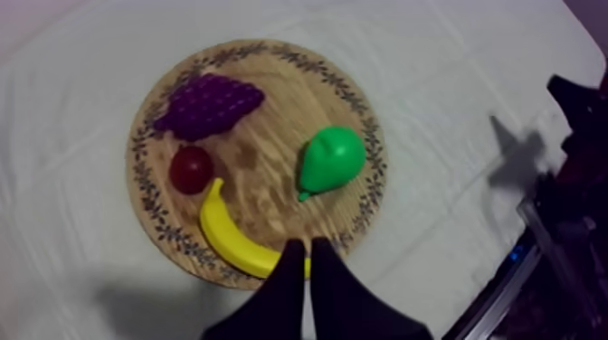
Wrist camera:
Input: Determine whether the pear at pixel (x=331, y=160) is wider than 100 mm. Reply YES or NO.
Output: NO
Input: Where along the depth axis is the banana at pixel (x=228, y=237), counting from the camera (millimetres)? Number only.
Output: 359
Input: How far from the camera would you say the pear at pixel (x=331, y=160) is (millimetres)? Number only.
Output: 385
